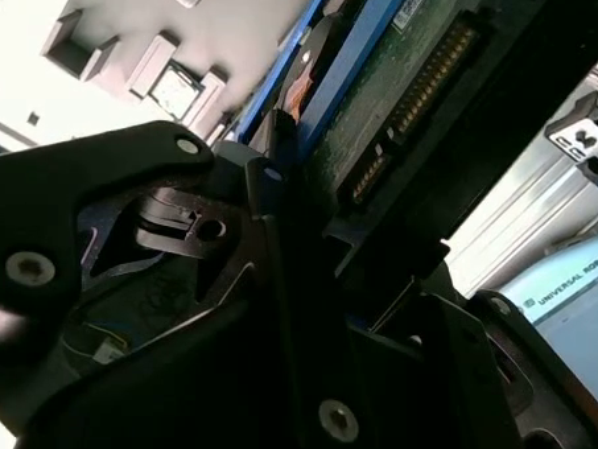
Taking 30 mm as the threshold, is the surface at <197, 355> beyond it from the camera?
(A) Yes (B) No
A

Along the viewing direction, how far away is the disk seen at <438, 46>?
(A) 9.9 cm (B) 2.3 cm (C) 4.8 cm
A

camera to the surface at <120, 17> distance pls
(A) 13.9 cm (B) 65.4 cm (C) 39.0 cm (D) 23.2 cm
C

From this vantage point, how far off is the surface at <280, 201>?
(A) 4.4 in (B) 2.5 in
A

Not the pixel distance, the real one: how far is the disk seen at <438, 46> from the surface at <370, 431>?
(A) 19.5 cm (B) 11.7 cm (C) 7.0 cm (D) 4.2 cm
C

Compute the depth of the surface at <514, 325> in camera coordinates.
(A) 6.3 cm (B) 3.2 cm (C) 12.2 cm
C

